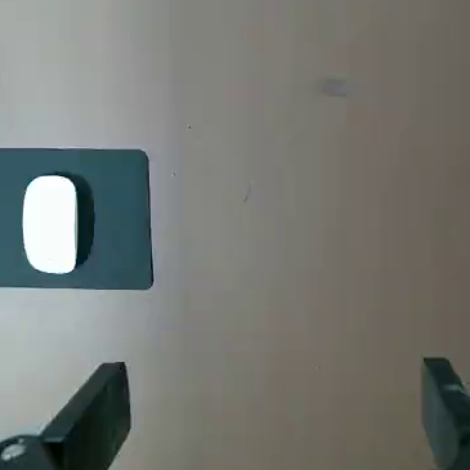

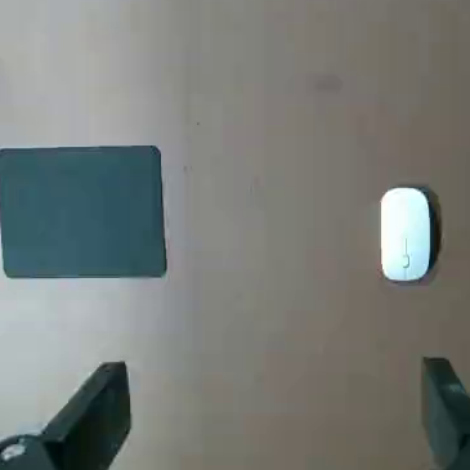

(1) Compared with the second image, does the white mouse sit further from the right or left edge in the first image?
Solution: right
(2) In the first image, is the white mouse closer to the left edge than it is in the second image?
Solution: yes
